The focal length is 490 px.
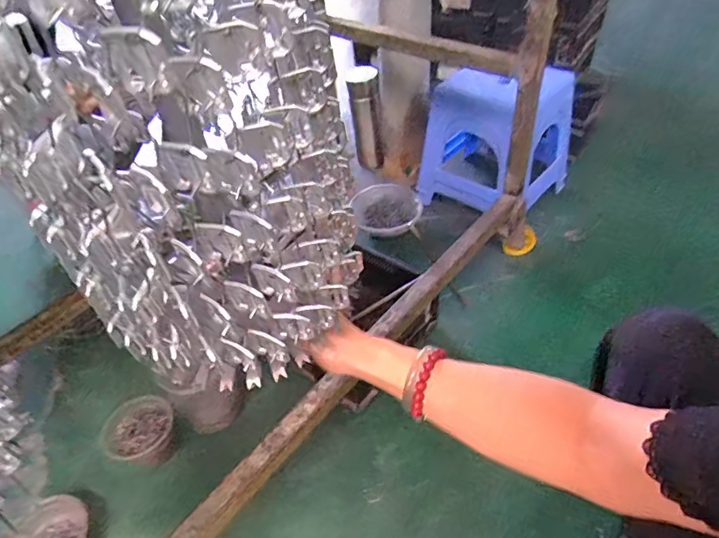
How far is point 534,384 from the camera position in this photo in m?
0.41

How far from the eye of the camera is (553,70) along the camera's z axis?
984 millimetres

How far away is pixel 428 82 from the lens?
100.6 centimetres

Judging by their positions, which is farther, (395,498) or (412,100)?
(412,100)

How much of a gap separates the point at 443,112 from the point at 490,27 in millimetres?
708

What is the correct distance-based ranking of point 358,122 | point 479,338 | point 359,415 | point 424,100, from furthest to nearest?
point 358,122
point 424,100
point 479,338
point 359,415

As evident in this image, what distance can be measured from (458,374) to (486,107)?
699 millimetres

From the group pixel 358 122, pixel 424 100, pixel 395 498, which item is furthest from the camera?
pixel 358 122

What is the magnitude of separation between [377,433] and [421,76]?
0.70 meters

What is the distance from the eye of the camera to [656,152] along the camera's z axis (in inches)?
48.18

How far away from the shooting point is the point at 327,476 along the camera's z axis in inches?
29.98

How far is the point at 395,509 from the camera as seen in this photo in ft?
2.35

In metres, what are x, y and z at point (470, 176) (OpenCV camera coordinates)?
(0.278, -0.233, 1.219)

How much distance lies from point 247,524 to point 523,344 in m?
0.58

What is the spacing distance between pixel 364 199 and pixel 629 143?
2.431 ft

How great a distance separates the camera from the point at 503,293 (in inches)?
38.80

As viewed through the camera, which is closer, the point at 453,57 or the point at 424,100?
the point at 453,57

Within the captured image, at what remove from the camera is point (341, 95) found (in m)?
1.18

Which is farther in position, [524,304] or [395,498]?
[524,304]

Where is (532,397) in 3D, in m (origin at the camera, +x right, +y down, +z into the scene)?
(0.141, 0.105, 0.400)

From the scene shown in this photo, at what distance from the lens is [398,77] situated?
3.371 ft

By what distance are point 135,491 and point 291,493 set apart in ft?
0.76

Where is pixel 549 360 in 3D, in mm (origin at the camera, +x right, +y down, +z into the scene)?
(375, 180, 964)
